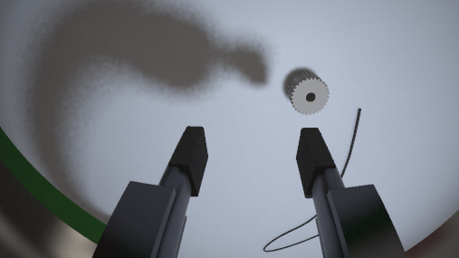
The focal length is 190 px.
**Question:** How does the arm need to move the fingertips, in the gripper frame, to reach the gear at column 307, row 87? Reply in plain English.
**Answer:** Looks like 1.9 inches right, 0.4 inches up and 2.6 inches forward.

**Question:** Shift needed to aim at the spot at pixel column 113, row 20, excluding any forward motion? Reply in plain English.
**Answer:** I'd say 5.6 inches left and 3.2 inches up.

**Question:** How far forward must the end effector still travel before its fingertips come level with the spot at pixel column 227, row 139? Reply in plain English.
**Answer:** About 3.3 inches along the axis.

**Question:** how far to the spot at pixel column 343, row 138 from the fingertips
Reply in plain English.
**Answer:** About 6.2 inches straight-line.

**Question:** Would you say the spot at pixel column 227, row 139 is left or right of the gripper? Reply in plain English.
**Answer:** Left!

